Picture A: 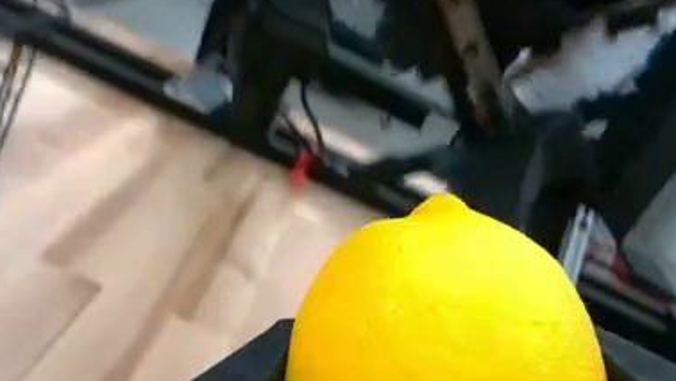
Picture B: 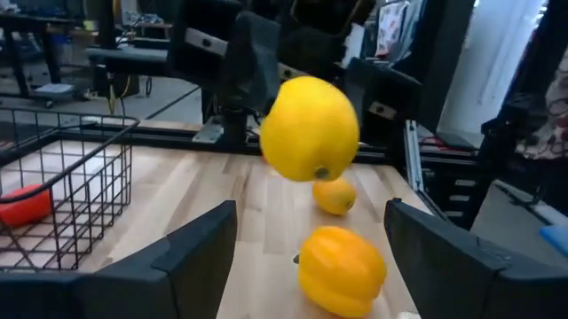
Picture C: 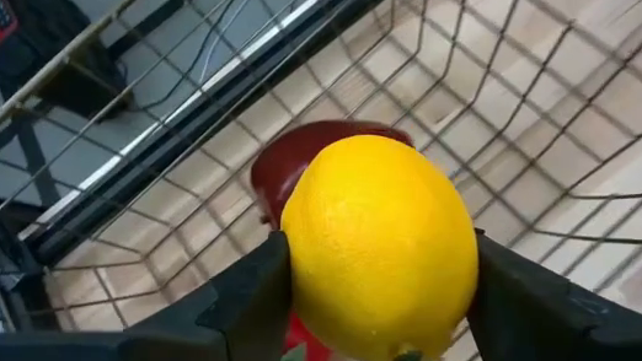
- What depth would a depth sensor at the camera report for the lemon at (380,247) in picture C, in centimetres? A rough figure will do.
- 8 cm
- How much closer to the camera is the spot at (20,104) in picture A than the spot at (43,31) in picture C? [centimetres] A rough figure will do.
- 61 cm
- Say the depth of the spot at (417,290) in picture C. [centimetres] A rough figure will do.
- 8 cm
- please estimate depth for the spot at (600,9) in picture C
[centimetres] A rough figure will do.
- 24 cm
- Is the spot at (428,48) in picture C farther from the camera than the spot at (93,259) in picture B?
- nope
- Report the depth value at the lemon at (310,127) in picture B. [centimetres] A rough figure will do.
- 13 cm
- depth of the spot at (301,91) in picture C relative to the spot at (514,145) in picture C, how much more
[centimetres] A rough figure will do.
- 5 cm
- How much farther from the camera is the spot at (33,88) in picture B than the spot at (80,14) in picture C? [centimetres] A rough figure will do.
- 221 cm
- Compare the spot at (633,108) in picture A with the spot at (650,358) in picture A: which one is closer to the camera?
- the spot at (650,358) in picture A
